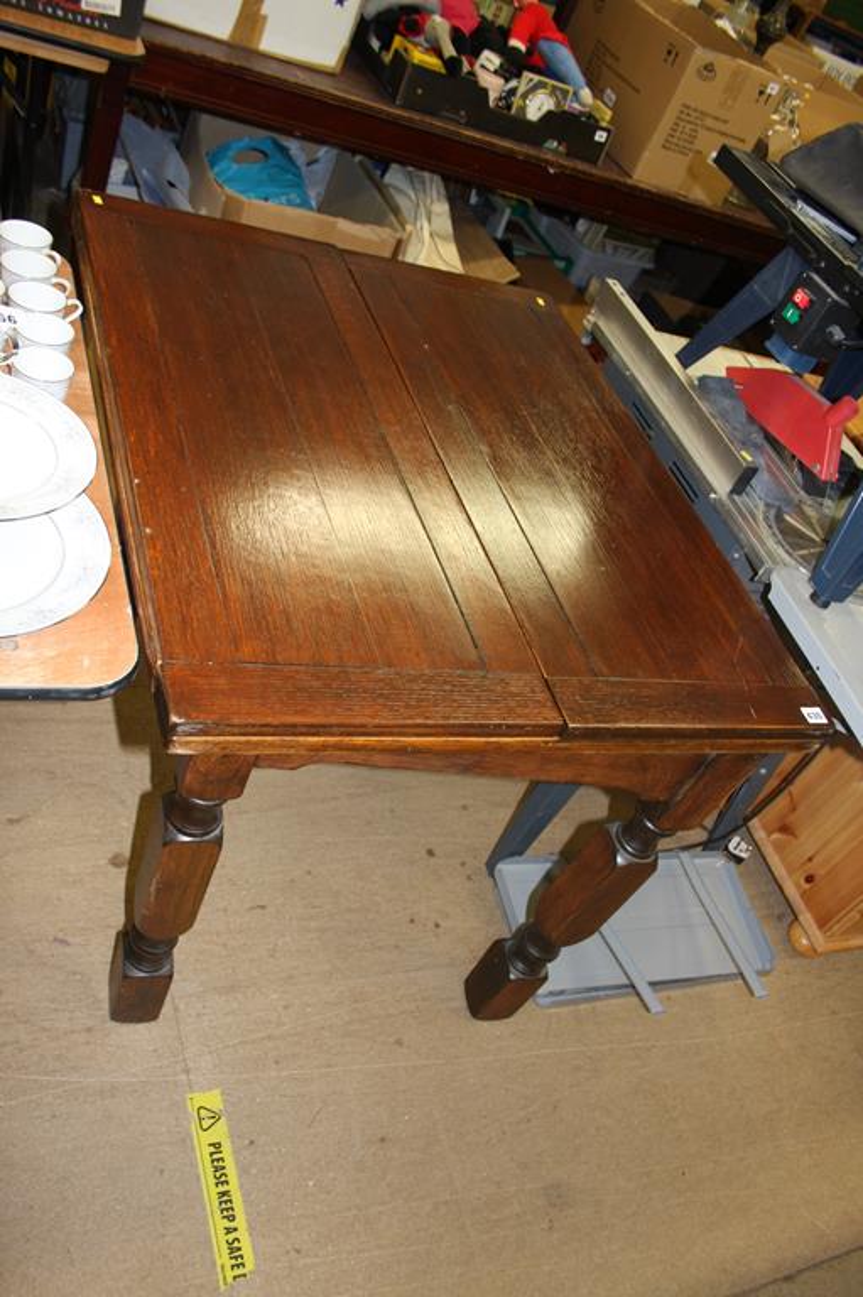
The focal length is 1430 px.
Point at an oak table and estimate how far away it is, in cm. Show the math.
Position in the image: (406, 564)
Edges: (75, 227), (676, 828)
Size in the image = √((676 - 75)² + (828 - 227)²) = 850 px
Actual size ≈ 113.3 cm
Depth = focal length · actual size / size in the image = 1430 · 113.3 / 850 = 190.6 cm
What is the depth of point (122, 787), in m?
2.48
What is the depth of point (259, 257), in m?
2.21
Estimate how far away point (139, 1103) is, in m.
2.10
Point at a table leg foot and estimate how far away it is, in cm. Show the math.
Position in the image: (593, 890)
Edges: (468, 1005), (752, 759)
Size in the image = √((752 - 468)² + (1005 - 759)²) = 376 px
Actual size ≈ 55.9 cm
Depth = focal length · actual size / size in the image = 1430 · 55.9 / 376 = 212.6 cm
